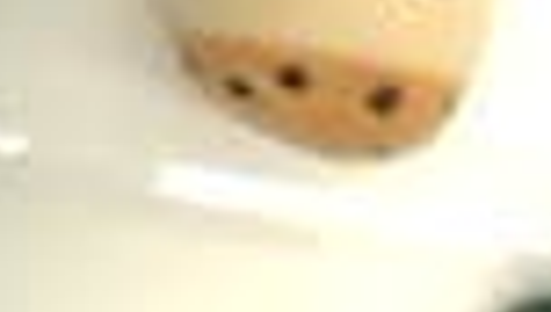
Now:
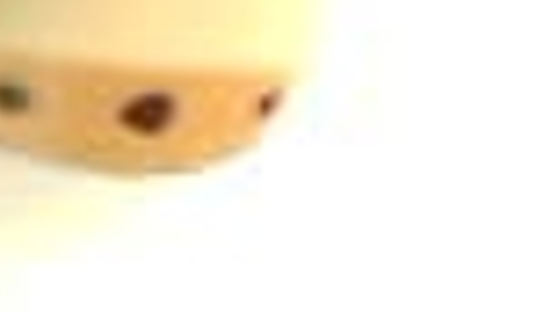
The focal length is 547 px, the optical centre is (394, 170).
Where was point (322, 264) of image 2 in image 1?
[442, 262]
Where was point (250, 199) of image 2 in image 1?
[391, 201]
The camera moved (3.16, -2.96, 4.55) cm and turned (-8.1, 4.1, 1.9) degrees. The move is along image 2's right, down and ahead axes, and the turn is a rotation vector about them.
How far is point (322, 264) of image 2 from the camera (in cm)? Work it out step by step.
Match in image 1: (442, 262)
Lens distortion: small
Without the rotation = (442, 262) rotated by (8.1, -4.1, -1.9) degrees = (404, 183)
Parallax in x = 404 - 322 = 82 px
Pixels from centre = 404 - 394 = 10 px
Depth = (focal length * move right - pixels from centre * move ahead) / parallax = (547 * 3.16 - 10 * 4.55) / 82 = (1728.52 - 45.5) / 82 = 1683.02 / 82 = 20.5 cm
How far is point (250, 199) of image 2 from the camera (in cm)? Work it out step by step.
Match in image 1: (391, 201)
Lens distortion: small
Without the rotation = (391, 201) rotated by (8.1, -4.1, -1.9) degrees = (351, 124)
Parallax in x = 351 - 250 = 101 px
Pixels from centre = 351 - 394 = -43 px
Depth = (focal length * move right - pixels from centre * move ahead) / parallax = (547 * 3.16 - (-43) * 4.55) / 101 = (1728.52 - (-195.65)) / 101 = 1924.17 / 101 = 19.1 cm
